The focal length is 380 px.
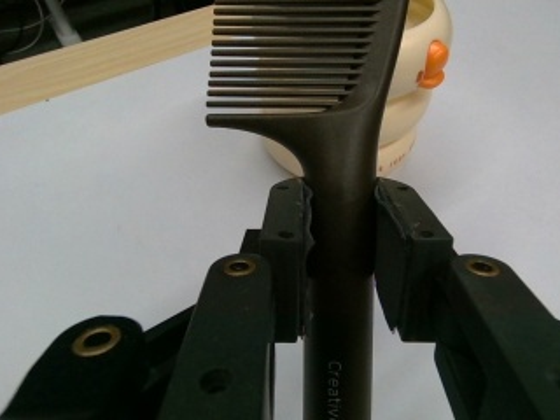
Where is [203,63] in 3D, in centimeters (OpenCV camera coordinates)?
(-6.2, -12.0, 31.8)

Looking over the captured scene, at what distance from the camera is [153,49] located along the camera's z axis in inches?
14.39

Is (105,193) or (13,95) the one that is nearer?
(105,193)

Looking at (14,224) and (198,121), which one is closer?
(14,224)

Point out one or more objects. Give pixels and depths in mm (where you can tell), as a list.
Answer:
- holder [420, 95]: 194 mm
- comb [342, 132]

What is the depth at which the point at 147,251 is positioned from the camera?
0.214 metres

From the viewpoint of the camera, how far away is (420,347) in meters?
0.180

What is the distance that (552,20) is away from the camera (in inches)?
14.50

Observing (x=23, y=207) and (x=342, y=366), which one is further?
(x=23, y=207)

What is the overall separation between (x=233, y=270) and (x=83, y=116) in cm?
25.5

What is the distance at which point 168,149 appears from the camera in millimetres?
259

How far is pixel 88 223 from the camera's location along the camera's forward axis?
0.225m

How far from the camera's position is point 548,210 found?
8.95 inches

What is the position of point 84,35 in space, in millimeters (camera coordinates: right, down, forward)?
(-747, -671, 1527)

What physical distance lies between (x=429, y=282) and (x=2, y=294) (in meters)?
0.210

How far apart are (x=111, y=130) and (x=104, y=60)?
4.88 inches

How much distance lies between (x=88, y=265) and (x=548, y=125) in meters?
0.329

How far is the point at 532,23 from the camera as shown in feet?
1.191
